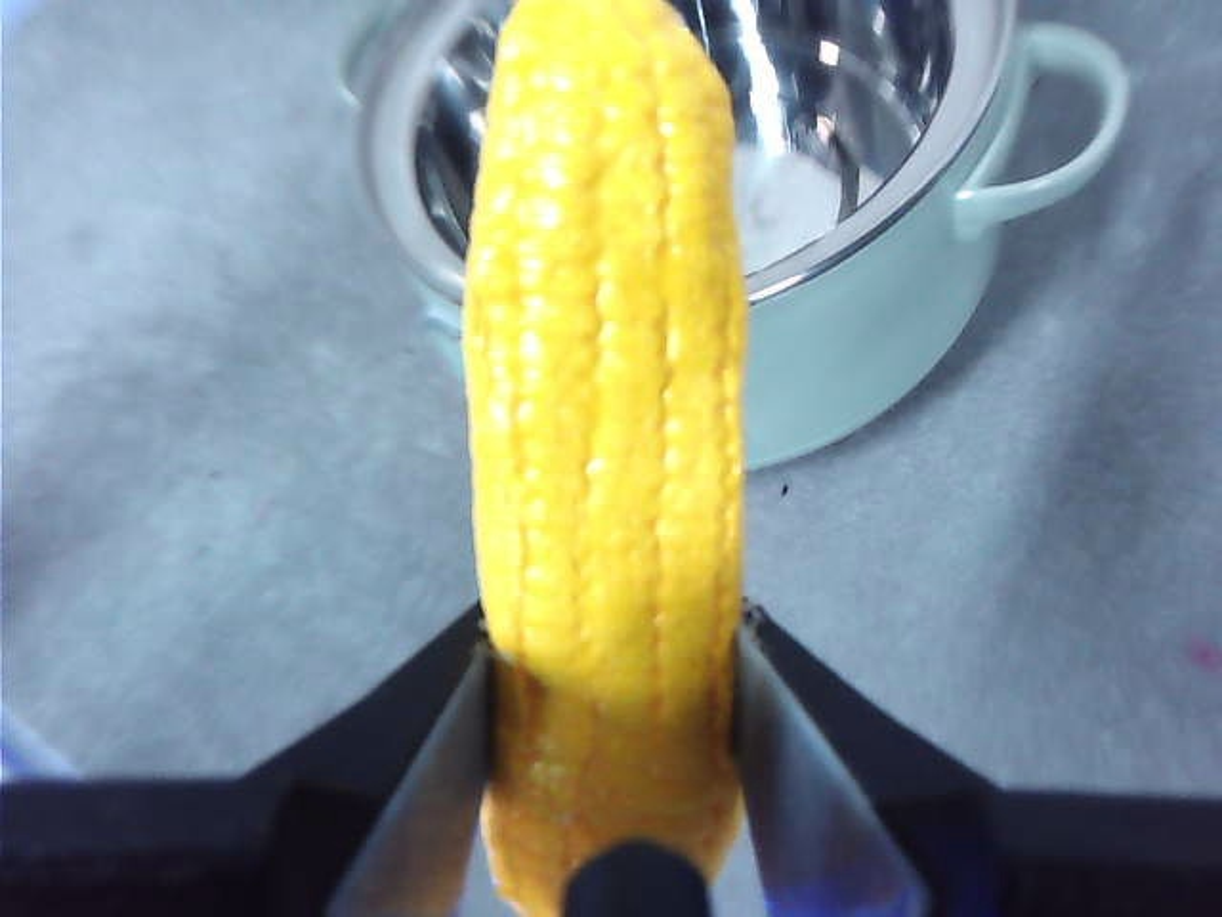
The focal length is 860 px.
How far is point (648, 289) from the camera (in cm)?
10.2
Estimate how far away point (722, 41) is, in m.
0.40
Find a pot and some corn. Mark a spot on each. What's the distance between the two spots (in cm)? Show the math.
Pot: pixel (875, 106), depth ~ 37.5 cm
Corn: pixel (604, 314), depth ~ 10.2 cm
Gap in the image plane ~ 17.5 cm
Depth gap = 37.5 - 10.2 = 27.3 cm
Straight-line distance = sqrt(gap in the image plane**2 + depth gap**2) = sqrt(17.5**2 + 27.3**2) = 32.4 cm
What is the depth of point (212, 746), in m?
0.40
